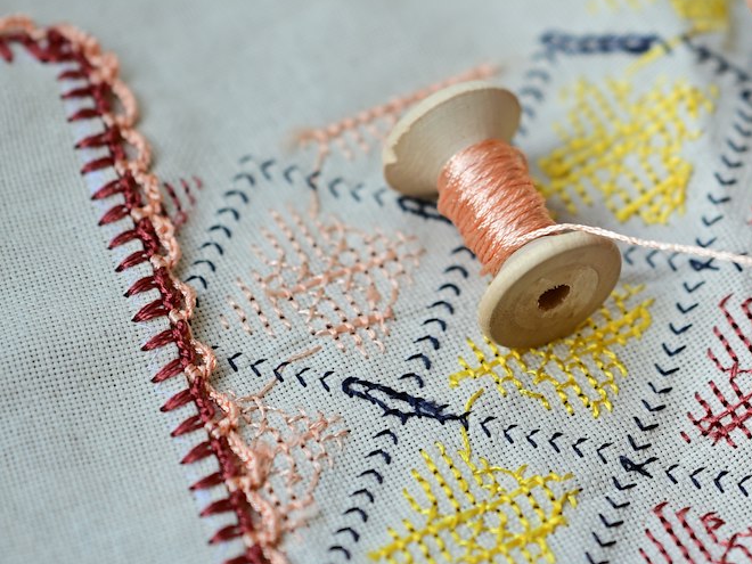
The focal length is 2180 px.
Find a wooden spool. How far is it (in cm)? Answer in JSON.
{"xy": [530, 270], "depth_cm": 34.2}
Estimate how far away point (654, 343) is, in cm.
36.3
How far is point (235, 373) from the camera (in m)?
0.357
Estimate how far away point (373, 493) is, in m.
0.349
